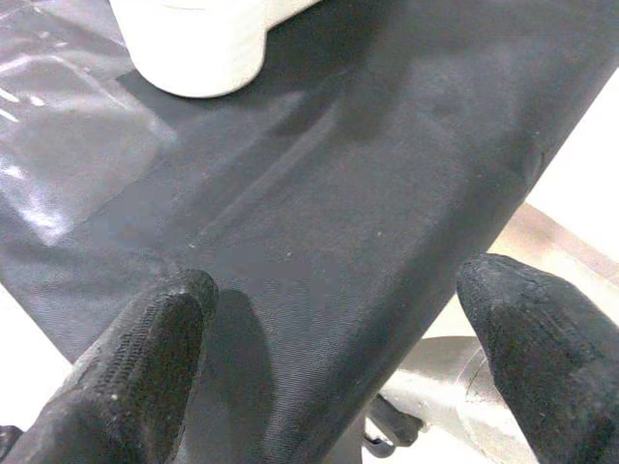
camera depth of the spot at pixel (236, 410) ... 0.108 meters
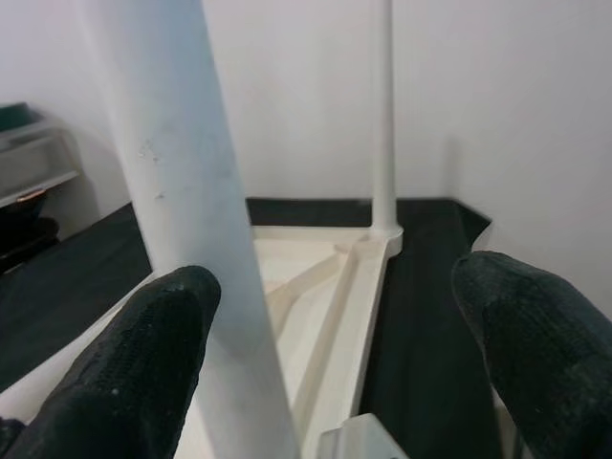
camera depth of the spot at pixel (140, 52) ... 0.085 meters
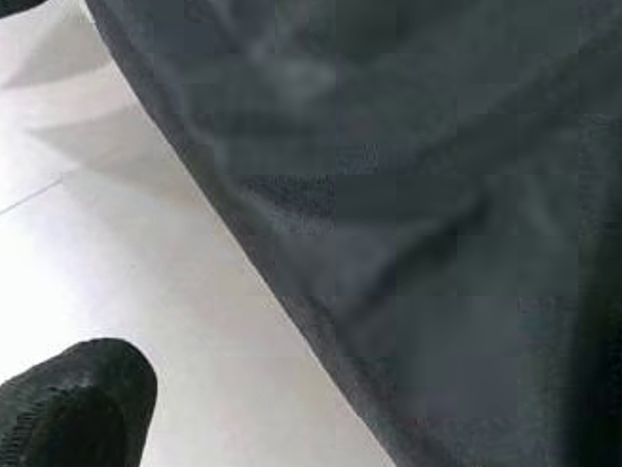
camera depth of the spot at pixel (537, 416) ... 0.096 meters
